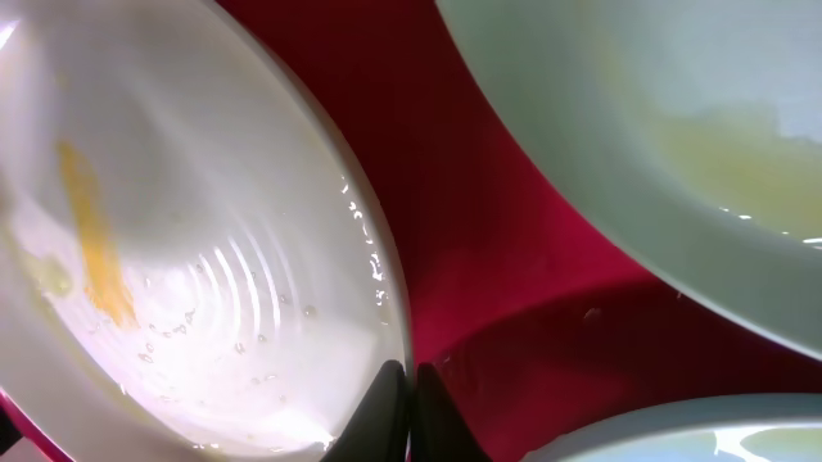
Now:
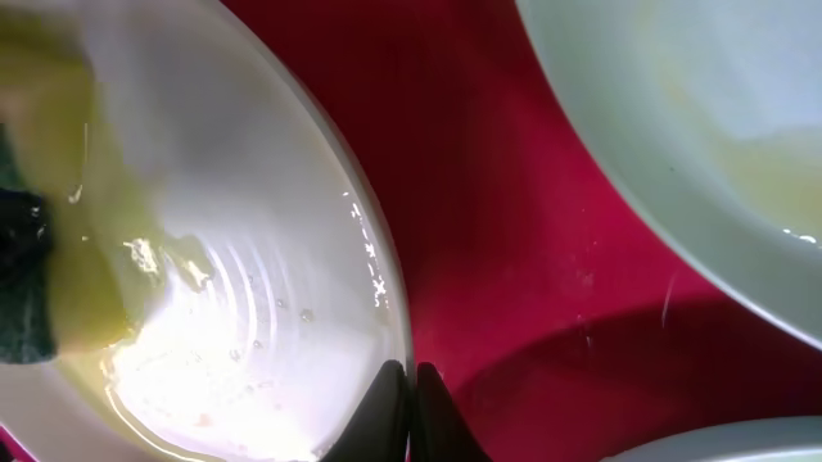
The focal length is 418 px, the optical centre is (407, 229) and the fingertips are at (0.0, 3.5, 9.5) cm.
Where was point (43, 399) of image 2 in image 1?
[50, 371]
